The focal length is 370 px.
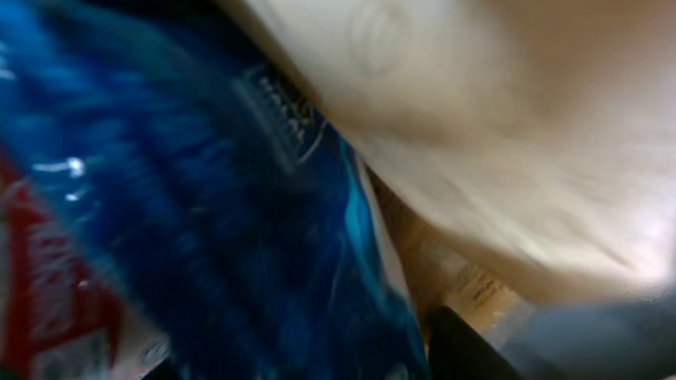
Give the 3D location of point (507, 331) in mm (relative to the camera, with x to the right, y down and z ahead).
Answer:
(57, 48, 126)

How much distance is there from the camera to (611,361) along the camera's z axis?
0.12 meters

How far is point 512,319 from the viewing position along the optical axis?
0.12 metres

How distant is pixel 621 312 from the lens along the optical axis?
119mm

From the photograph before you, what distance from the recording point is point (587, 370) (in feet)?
0.40

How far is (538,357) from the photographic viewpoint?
12.7cm

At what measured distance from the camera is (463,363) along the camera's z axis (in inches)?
2.65

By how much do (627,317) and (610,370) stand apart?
18mm

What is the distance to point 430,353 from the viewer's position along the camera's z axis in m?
0.07

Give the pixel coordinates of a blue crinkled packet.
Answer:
[193, 217]

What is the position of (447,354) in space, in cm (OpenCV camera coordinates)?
(2.1, 3.2, 7.3)

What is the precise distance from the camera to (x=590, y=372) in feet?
0.40
